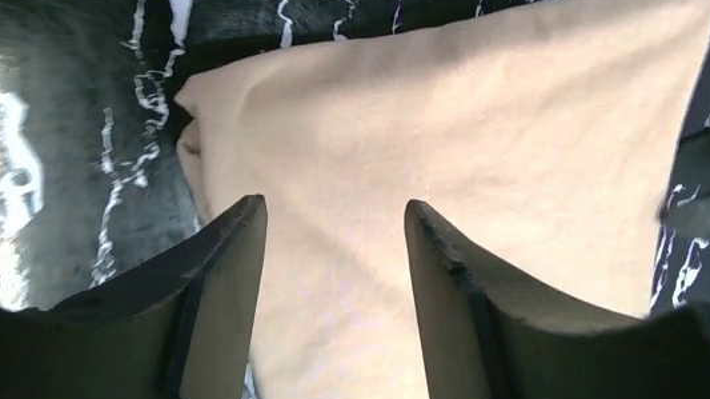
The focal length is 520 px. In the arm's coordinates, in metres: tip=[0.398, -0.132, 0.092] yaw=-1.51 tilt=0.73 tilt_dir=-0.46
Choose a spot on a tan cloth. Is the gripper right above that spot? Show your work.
Tan cloth: pixel (530, 120)
Spot straight below the gripper: (279, 164)
Error right in the picture ≈ 0.112 m
Error up in the picture ≈ 0.011 m
Picture right, in the arm's axes = (cos(yaw), sin(yaw)) = (cos(-1.51), sin(-1.51)) = (0.061, -0.998)
Picture up, in the arm's axes = (-sin(yaw), cos(yaw)) = (0.998, 0.061)
Move = error right · picture right + error up · picture up = 0.112 · (0.061, -0.998) + 0.011 · (0.998, 0.061) = (0.018, -0.111) m
Target = tip + move = (0.398, -0.132) + (0.018, -0.111) = (0.416, -0.243) m
Distance to move = √(0.018² + (-0.111)²) = 0.112 m
Lined up (within 0.02 m)? 0.112 ≥ 0.02, so no
